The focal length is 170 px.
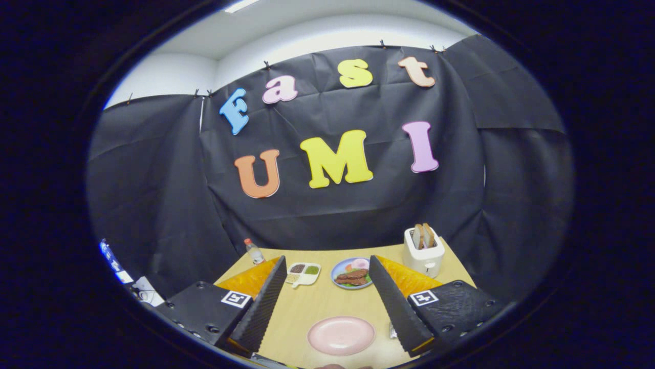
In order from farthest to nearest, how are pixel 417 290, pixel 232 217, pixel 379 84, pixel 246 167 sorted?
pixel 232 217 > pixel 246 167 > pixel 379 84 > pixel 417 290

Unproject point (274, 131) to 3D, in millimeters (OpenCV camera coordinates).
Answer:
(-327, -362, 849)

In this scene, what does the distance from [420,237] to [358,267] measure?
291 mm

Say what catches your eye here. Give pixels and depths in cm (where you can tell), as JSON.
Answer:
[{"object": "small bottle", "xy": [254, 251], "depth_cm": 55.9}, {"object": "white divided dish", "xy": [303, 273], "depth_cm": 60.9}, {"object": "light wooden table", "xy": [311, 307], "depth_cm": 41.8}, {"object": "white toaster", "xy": [424, 251], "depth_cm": 43.3}, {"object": "empty pink plate", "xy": [342, 335]}]

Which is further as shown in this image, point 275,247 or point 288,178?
point 275,247

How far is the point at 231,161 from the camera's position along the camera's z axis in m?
0.929

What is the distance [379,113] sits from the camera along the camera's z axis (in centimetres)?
74.8

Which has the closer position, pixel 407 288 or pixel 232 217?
pixel 407 288

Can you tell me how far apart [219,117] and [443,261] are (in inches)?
64.99

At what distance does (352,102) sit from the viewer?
749mm

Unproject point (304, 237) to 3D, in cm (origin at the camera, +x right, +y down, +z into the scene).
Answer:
(-16.4, 33.2, 92.1)

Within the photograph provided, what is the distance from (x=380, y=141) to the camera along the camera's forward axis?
0.777m

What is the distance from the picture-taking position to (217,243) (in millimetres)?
919

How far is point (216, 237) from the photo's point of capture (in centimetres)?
92.2

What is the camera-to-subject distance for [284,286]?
21.19 inches

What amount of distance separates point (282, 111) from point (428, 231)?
0.967 m

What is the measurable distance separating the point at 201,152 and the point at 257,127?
0.539 m

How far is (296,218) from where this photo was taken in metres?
0.908
